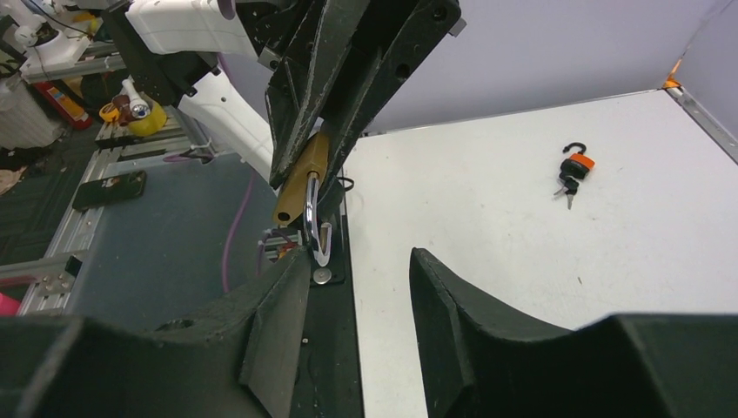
Is pixel (x=377, y=272) less than 31 cm away from where the picture was taken? (Y/N)
N
How far back from the lens is pixel (x=381, y=80)?
Estimated at 18.7 cm.
Depth check: which is nearer the camera, pixel (x=332, y=391) or pixel (x=200, y=274)?
Pixel (x=332, y=391).
Pixel (x=596, y=34) is how far from the camera?
72.5 cm, roughly.
Work out how far pixel (x=377, y=272) is from pixel (x=381, y=80).
About 46.2 cm.
